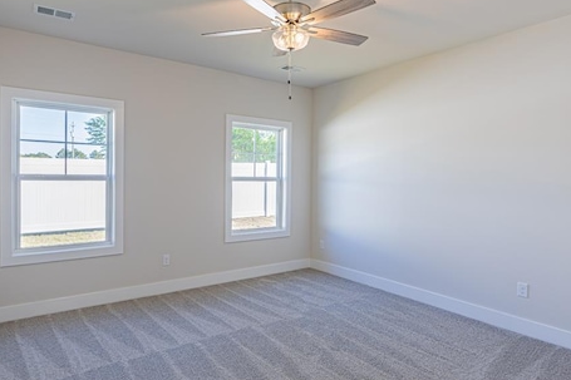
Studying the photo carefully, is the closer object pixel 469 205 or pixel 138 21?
pixel 138 21

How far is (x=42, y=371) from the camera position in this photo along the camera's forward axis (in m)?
2.63

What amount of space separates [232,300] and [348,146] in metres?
2.49

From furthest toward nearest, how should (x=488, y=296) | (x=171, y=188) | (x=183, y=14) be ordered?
(x=171, y=188), (x=488, y=296), (x=183, y=14)

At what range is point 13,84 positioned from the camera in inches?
137

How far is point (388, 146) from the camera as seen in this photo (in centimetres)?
463

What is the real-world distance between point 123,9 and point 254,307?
301 cm

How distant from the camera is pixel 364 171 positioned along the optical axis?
4927mm

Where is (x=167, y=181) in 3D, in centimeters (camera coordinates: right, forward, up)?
(-139, 443, 11)

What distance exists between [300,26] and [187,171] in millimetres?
2483

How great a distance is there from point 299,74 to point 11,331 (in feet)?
13.5

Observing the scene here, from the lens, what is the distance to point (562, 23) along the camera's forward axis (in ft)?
10.4

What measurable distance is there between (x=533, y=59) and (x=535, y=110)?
45 centimetres

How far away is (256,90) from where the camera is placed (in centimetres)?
514

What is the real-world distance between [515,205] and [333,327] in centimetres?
201

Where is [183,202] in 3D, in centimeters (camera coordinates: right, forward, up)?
(-123, 456, -15)

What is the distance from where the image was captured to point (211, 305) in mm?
4010

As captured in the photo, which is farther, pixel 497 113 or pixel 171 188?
pixel 171 188

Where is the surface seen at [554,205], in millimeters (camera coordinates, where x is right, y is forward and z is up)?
(2272, 3293, -125)

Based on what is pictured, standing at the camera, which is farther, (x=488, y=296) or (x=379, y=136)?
(x=379, y=136)

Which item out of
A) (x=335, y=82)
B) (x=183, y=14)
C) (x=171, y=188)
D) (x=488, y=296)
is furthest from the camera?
(x=335, y=82)

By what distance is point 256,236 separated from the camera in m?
5.22

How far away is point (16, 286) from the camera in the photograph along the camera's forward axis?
3548 millimetres
